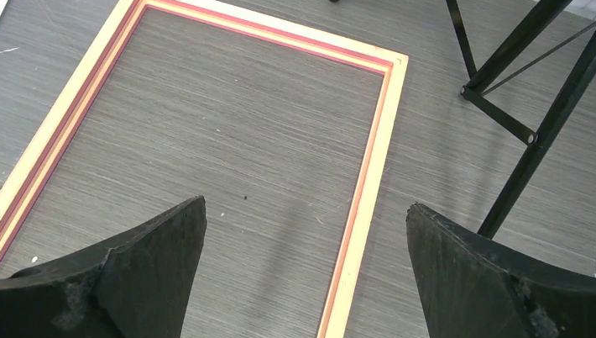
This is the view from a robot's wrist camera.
more distant: pixel [198, 171] or pixel [152, 332] = pixel [198, 171]
camera-to-pixel [355, 214] distance (centimeters) = 36.1
pixel [567, 144] z-depth (centimeters) = 40.3
excess range of pixel [573, 143] relative to pixel [593, 283] (centimeters) = 34.0
pixel [8, 129] distance from lens (centimeters) = 38.1
point-to-point distance pixel [573, 143]–pixel [198, 171] (centimeters) = 42.2
